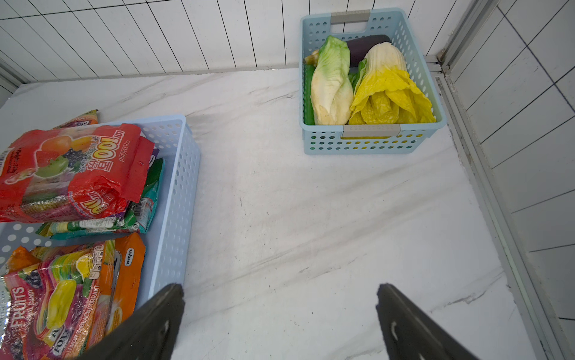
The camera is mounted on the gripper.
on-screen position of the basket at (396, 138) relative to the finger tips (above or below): above
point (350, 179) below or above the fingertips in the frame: above
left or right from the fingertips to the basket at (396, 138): right
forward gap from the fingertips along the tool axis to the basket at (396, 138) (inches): 9.9
